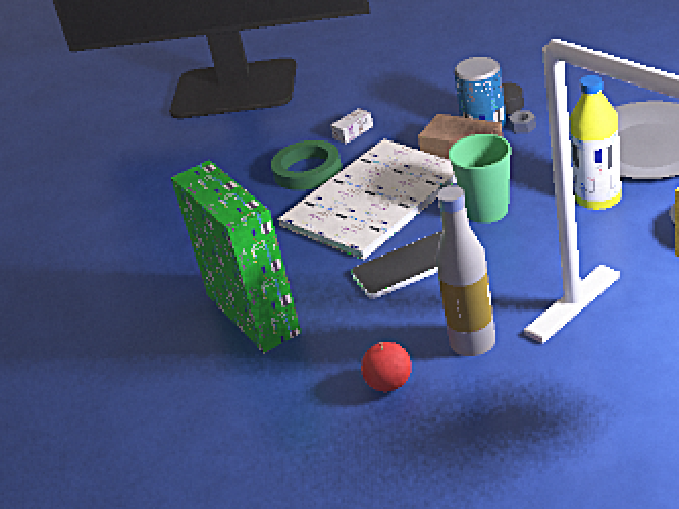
Judging by eye, point (37, 1) is 261 centimeters from the camera.
As the crow flies, the cup @ (482, 182) to point (416, 214) is 14 centimeters.
The photo places point (194, 349) at a depth of 155 centimeters.
Seen from the camera, the bottle @ (594, 147) lies at a depth of 157 centimeters.
Measured point to point, point (510, 112) and the bottle @ (594, 147) are 33 centimeters apart.
The range from the camera to the cup @ (482, 182) is 160 centimeters.
The photo places the box @ (237, 255) at a depth of 142 centimeters.
